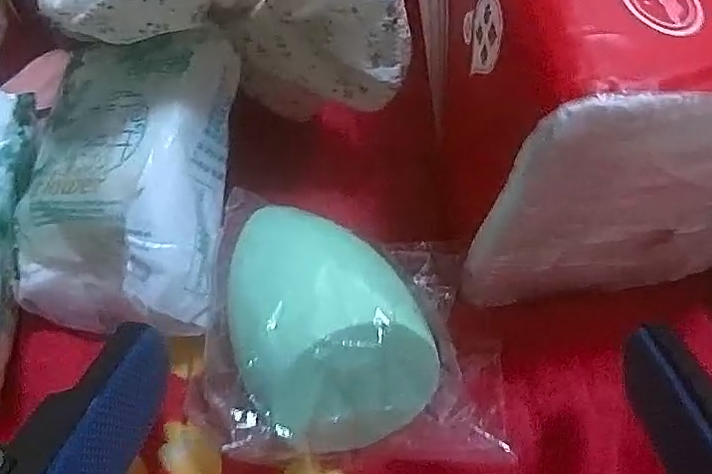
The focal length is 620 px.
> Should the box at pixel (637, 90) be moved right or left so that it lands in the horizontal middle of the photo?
left
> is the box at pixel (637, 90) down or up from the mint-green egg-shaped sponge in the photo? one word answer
up
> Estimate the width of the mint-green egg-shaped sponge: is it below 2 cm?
no
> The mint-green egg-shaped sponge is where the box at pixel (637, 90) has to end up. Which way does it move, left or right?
left
